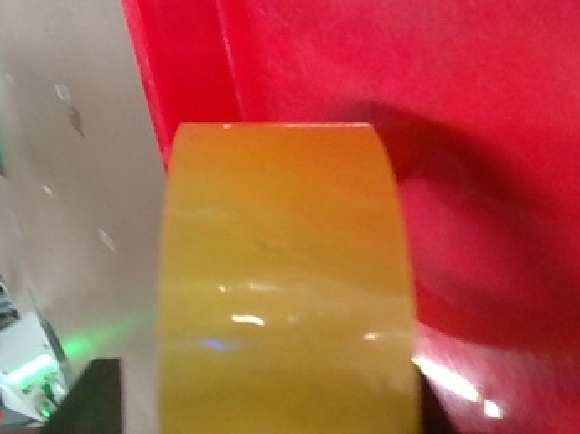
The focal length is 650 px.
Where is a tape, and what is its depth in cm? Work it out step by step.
Pixel: (285, 319)
Opposite edges: (160, 339), (413, 339)
Apparent size = 413 − 160 = 253 px
Actual size ≈ 4.8 cm
Distance from the camera = focal length × actual size ÷ apparent size = 650 × 4.8 ÷ 253 = 12.3 cm
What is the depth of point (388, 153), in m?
0.191
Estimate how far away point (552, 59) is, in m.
0.135
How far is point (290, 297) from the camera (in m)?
0.124
